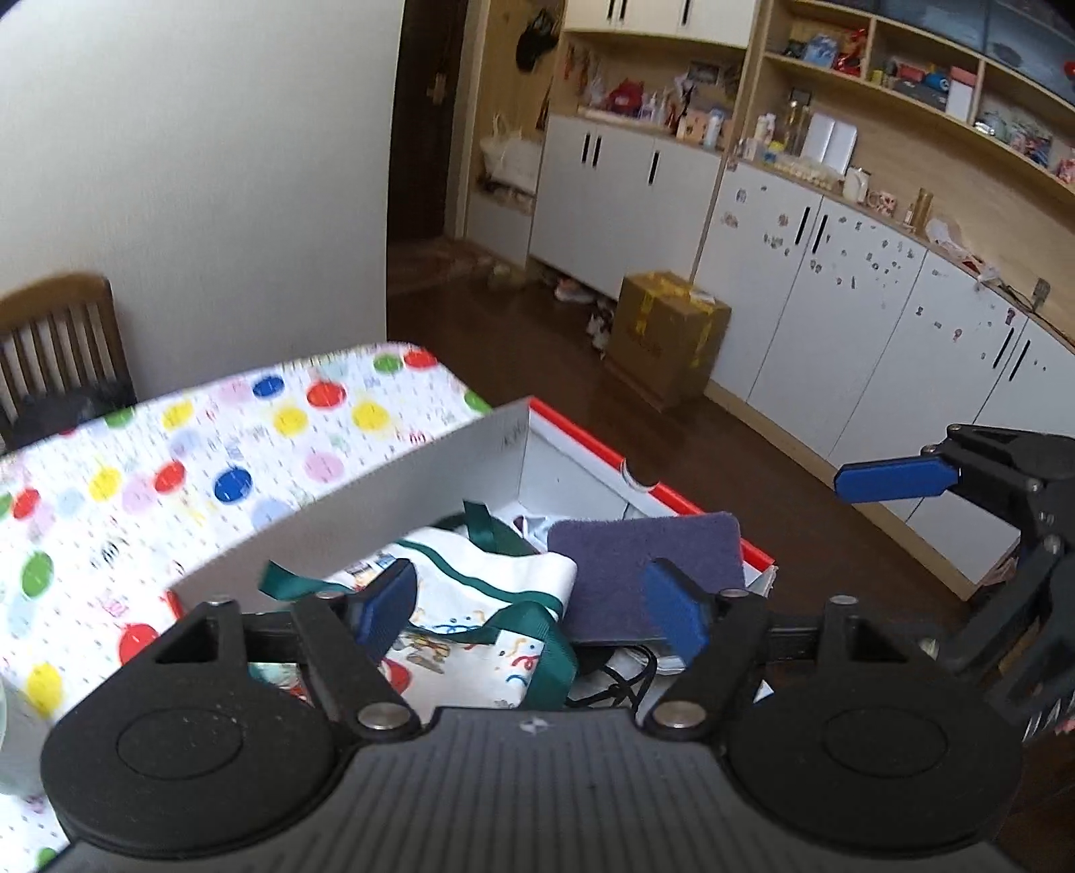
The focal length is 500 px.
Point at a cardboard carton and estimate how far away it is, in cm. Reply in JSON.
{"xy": [666, 336], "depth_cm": 167.7}
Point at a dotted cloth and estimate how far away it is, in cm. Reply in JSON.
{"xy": [202, 457], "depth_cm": 39.5}
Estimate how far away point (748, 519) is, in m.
1.468
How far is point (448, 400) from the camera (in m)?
0.512
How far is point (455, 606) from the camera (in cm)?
21.7
